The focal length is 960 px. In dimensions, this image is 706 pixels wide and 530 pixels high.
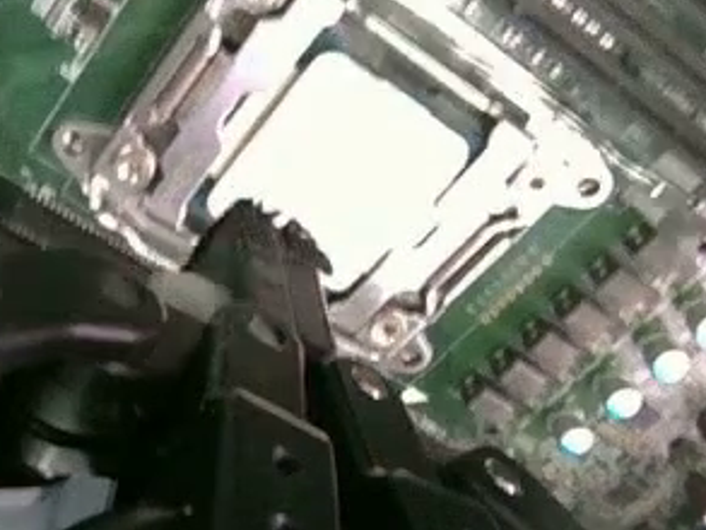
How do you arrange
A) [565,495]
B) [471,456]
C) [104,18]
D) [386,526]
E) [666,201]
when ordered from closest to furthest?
[386,526] < [471,456] < [104,18] < [666,201] < [565,495]

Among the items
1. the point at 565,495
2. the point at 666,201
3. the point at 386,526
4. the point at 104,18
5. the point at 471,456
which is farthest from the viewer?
the point at 565,495

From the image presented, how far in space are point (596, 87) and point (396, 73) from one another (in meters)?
0.04

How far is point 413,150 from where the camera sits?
0.20m

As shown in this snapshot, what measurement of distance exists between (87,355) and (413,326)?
0.428 ft

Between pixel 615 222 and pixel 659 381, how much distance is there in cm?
4.3

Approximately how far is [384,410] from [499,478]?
0.053 feet

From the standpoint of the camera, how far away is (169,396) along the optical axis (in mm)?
111

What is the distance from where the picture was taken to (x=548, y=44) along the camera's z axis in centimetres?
19.6

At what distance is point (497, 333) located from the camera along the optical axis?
23.2 cm

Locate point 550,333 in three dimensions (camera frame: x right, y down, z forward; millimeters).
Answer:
(44, 16, 227)

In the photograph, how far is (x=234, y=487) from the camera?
0.274ft

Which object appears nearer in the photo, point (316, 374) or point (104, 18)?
point (316, 374)

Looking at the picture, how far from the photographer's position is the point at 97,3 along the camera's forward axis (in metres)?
0.18

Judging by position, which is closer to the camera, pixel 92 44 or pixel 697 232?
pixel 92 44

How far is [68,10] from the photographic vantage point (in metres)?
0.18

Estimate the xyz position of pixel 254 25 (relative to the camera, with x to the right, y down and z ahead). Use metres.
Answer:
(-0.019, -0.045, 0.184)

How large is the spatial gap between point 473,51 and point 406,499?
0.388 ft

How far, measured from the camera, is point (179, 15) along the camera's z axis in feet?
0.61

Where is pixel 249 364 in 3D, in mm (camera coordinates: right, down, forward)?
(-12, 12, 111)

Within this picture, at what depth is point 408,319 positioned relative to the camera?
0.731 feet

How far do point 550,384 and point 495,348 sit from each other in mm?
17
